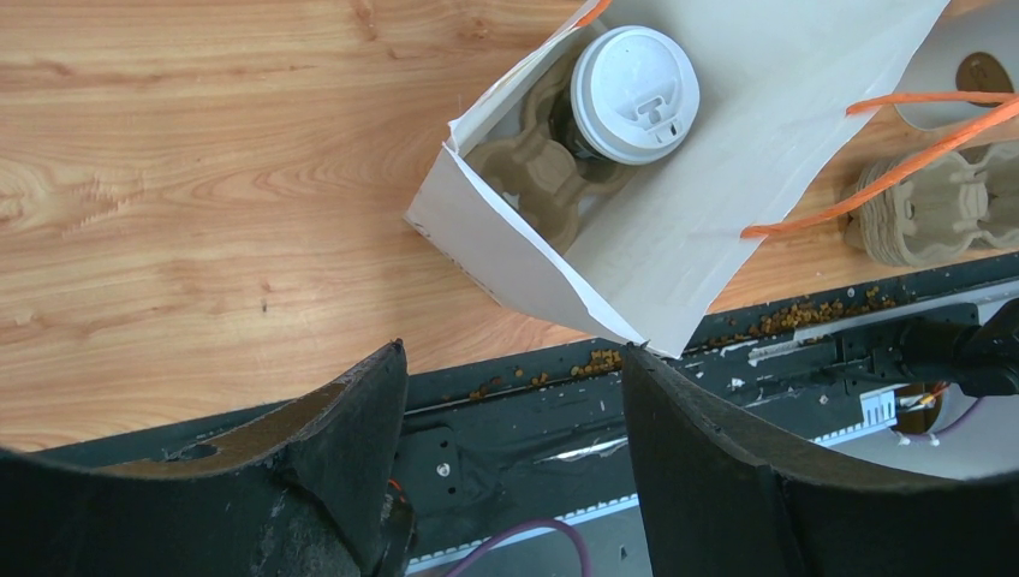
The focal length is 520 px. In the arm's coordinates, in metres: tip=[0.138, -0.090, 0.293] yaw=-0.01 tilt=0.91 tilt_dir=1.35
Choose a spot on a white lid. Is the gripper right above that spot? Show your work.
White lid: pixel (635, 90)
Spot straight below the gripper: (424, 311)
Error right in the image ≈ 0.123 m
Error up in the image ≈ 0.148 m
Image right, in the arm's axes = (cos(yaw), sin(yaw)) = (cos(-0.01), sin(-0.01)) = (1.000, -0.010)
Image up, in the arm's axes = (-sin(yaw), cos(yaw)) = (0.010, 1.000)
Move = error right · image right + error up · image up = 0.123 · (1.000, -0.010) + 0.148 · (0.010, 1.000) = (0.124, 0.147) m
Goal = tip + move = (0.138, -0.090) + (0.124, 0.147) = (0.262, 0.057) m
Length of the move = √(0.124² + 0.147²) = 0.192 m
Lined up (within 0.02 m)? 0.192 ≥ 0.02, so no
